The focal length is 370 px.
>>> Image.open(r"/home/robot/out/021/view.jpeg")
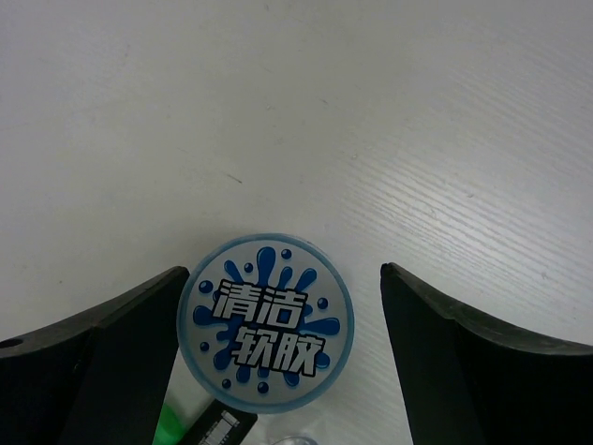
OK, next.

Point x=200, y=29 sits two hundred eighteen millimetres from the camera.
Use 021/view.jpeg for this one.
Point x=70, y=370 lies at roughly seventy-two millimetres from the camera.
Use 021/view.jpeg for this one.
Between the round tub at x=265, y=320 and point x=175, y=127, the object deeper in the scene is point x=175, y=127.
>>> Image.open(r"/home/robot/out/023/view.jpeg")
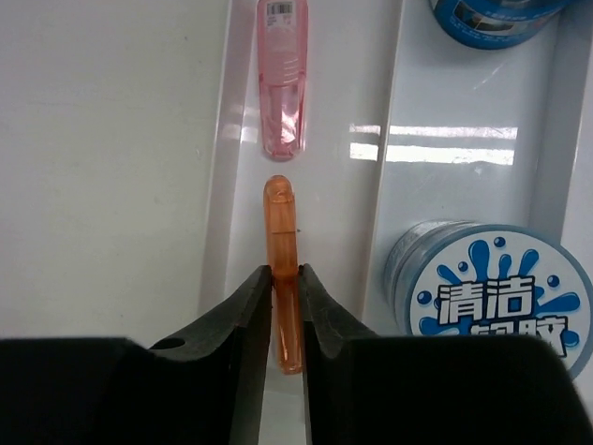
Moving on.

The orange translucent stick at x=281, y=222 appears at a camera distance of one hundred fifty-nine millimetres.
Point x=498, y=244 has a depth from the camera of one hundred twenty-three millimetres.
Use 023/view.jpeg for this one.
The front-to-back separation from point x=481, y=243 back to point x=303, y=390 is eighty-six millimetres.
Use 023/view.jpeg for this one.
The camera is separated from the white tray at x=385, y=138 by one hundred ninety-six millimetres.
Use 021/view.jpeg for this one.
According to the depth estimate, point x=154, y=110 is two hundred sixteen millimetres from the camera.
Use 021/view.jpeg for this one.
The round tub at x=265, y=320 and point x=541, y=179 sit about one hundred seventy-five millimetres from each other.
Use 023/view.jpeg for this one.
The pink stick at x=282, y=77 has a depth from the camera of one hundred ninety-six millimetres.
